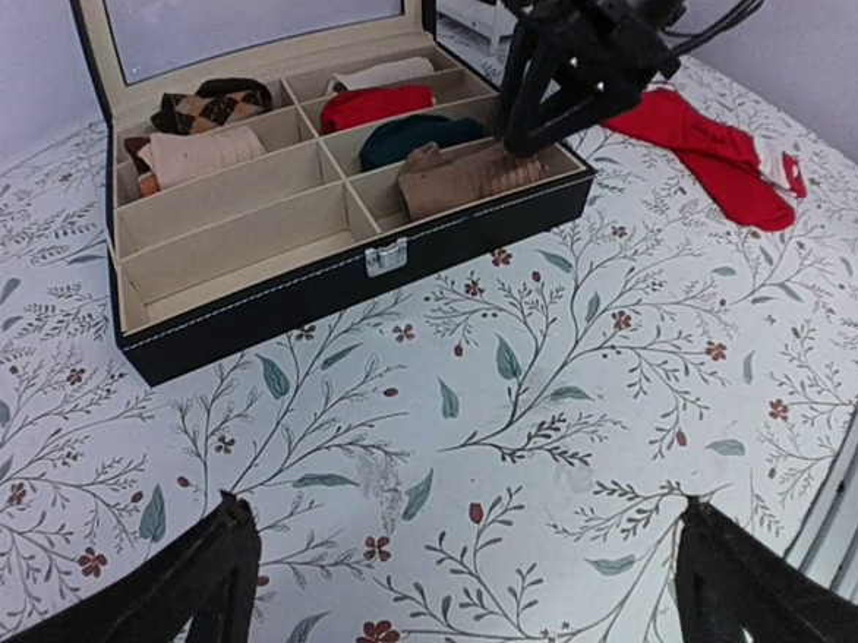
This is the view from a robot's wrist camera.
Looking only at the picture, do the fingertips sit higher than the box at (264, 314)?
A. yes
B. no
B
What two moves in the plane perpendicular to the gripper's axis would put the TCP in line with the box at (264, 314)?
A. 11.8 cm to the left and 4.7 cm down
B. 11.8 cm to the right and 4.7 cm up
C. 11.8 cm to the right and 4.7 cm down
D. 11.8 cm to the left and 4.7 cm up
A
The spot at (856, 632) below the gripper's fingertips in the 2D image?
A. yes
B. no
A
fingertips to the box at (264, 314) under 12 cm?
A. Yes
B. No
B
